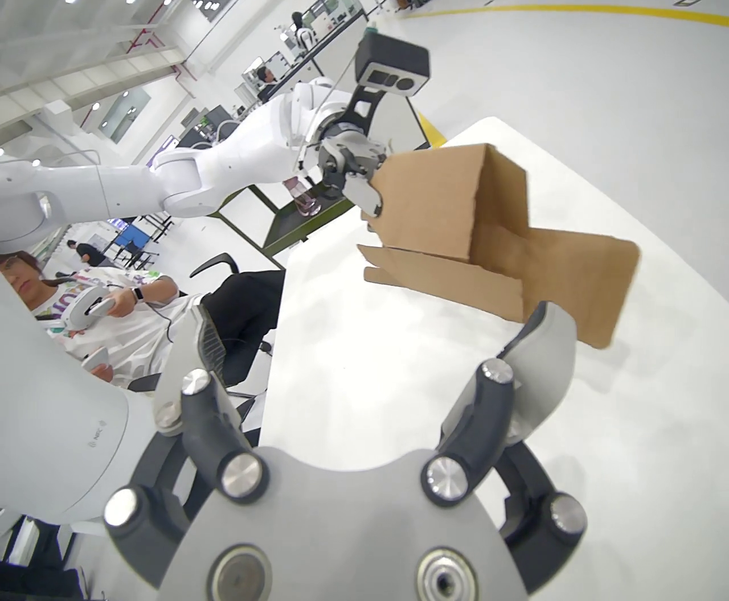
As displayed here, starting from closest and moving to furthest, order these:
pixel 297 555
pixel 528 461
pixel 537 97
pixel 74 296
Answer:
pixel 297 555
pixel 528 461
pixel 74 296
pixel 537 97

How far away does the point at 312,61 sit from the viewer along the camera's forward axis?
4.409 feet

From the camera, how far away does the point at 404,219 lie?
23.3 cm

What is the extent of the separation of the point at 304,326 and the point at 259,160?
0.308 metres

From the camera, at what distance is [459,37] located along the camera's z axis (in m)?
2.459

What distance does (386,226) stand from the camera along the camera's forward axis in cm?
24.8

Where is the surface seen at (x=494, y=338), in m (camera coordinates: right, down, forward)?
(0.162, 0.061, 0.309)

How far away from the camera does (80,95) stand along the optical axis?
399.2cm

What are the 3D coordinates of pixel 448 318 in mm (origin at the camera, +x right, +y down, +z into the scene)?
(124, 44, 359)

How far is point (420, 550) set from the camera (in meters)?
0.048

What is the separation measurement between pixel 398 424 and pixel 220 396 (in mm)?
298

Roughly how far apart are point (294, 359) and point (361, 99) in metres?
0.428

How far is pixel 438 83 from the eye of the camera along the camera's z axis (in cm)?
217.4

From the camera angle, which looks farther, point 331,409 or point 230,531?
point 331,409

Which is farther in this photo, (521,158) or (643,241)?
(521,158)

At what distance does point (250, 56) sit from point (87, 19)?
8.398ft

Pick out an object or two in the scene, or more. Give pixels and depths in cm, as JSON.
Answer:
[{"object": "carton", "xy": [443, 209], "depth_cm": 20.8}]

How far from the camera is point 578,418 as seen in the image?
0.224 metres
